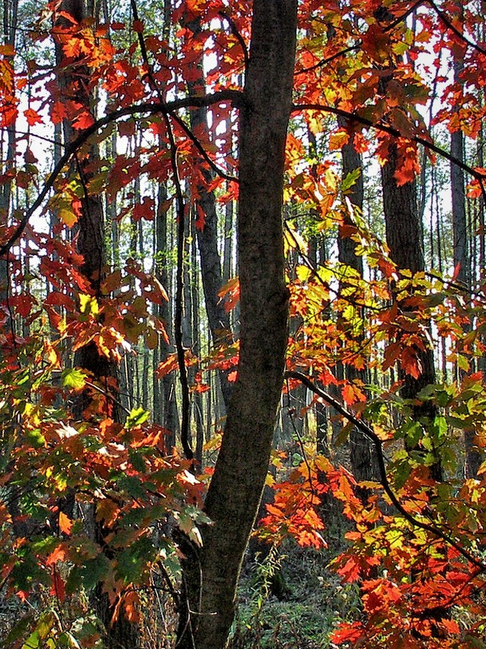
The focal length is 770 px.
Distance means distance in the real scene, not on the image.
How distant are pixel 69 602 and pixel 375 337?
1.82 m

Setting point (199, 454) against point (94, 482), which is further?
point (199, 454)

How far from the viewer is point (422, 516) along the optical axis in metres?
3.70

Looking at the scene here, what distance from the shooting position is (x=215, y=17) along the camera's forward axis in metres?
3.48

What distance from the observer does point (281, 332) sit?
296 cm

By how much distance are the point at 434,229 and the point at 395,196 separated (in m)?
24.0

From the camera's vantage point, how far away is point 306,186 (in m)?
3.79

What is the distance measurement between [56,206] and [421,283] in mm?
1572

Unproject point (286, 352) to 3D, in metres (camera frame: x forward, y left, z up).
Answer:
(2.99, -0.16, -0.12)

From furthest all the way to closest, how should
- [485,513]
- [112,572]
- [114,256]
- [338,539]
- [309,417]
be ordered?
[114,256], [338,539], [309,417], [485,513], [112,572]

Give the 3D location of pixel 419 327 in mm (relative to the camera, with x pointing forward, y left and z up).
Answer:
(3307, -734, -25)

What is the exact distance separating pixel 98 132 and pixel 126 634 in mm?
3544

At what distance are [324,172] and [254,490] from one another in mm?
1713

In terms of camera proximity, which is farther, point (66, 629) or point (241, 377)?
point (241, 377)

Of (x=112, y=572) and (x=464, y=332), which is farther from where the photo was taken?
(x=464, y=332)

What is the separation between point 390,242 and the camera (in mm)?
5547

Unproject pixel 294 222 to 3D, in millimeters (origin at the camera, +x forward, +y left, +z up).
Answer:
(3979, -252, 509)

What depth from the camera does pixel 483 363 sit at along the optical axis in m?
22.3

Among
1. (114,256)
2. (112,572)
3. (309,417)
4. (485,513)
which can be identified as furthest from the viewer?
(114,256)

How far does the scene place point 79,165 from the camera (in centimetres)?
318

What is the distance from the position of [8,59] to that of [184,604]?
2.34 metres

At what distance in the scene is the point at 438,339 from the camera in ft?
13.1

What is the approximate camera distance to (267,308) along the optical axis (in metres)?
2.96
